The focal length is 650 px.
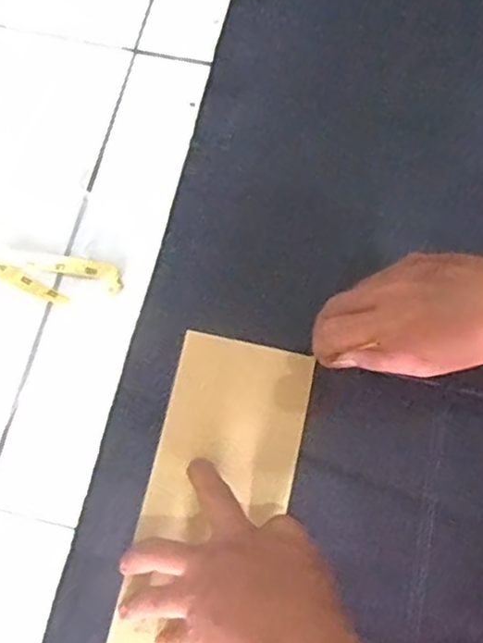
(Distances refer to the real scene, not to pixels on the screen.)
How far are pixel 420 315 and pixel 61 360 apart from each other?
267mm

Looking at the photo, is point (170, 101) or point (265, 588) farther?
point (170, 101)

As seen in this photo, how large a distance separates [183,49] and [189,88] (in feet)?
0.139

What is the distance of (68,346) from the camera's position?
0.493 metres

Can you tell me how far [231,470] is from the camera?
1.517ft

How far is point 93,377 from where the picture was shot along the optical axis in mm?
486

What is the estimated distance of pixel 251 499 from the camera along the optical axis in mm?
453

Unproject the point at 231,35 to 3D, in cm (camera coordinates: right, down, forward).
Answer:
(-0.8, -25.2, 57.0)

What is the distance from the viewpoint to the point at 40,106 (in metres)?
0.557

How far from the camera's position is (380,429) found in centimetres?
46.2

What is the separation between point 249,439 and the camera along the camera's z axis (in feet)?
1.529

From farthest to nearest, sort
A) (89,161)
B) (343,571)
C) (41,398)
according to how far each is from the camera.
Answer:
(89,161)
(41,398)
(343,571)

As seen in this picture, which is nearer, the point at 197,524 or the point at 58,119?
the point at 197,524

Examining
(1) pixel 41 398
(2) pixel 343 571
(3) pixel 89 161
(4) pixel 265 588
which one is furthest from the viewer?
(3) pixel 89 161

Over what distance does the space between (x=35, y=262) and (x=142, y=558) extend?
24.1cm

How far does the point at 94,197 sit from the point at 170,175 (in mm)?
64

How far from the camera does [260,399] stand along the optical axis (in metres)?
0.470

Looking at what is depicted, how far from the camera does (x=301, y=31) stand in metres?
0.540

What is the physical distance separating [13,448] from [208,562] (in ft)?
0.596

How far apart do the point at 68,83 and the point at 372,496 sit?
423 mm

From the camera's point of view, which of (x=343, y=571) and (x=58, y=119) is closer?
(x=343, y=571)

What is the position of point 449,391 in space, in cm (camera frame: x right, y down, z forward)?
(14.9, 5.1, 46.1)

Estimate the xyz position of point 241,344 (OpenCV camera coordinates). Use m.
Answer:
(0.000, 0.017, 0.478)
